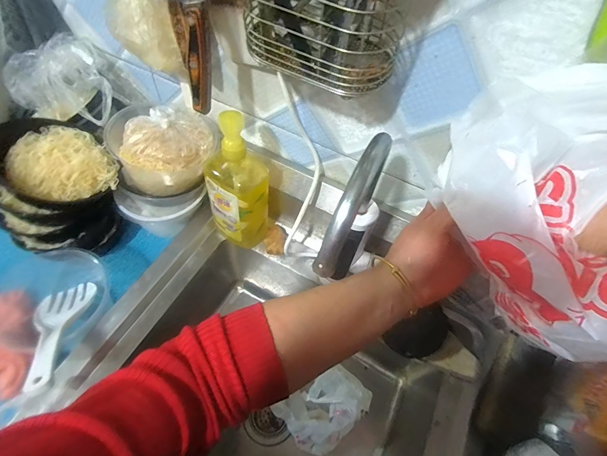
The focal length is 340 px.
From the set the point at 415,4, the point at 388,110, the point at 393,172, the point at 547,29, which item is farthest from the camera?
the point at 393,172

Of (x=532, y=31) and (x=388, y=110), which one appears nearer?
(x=532, y=31)

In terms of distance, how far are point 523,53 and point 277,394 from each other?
1.264 ft

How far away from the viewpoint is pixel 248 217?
560mm

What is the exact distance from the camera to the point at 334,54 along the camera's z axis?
31.8 cm

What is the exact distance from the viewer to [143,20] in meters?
0.44

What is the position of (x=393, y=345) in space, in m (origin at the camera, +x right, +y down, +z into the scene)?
(0.153, 0.198, 0.566)

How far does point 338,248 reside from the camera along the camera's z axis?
0.28 meters

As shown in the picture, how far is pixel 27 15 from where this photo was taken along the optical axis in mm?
617

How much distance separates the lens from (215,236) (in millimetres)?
650

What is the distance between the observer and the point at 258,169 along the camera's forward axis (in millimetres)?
574

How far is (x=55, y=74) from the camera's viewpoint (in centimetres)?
58.1

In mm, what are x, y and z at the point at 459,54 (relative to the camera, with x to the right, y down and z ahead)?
(160, -178, 344)

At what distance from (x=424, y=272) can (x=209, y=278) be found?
504 mm

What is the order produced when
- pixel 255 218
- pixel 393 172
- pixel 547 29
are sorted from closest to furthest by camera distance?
pixel 547 29 < pixel 393 172 < pixel 255 218

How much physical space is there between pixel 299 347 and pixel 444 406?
386 millimetres

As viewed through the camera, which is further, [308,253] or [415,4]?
[308,253]

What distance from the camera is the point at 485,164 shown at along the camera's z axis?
25.8 cm

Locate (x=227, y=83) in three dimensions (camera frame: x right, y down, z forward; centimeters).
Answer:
(-12.0, -23.0, 53.4)

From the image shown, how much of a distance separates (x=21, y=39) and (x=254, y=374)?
771 millimetres

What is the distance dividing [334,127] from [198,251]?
13.36 inches

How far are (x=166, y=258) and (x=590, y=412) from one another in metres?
0.69

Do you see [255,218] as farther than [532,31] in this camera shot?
Yes
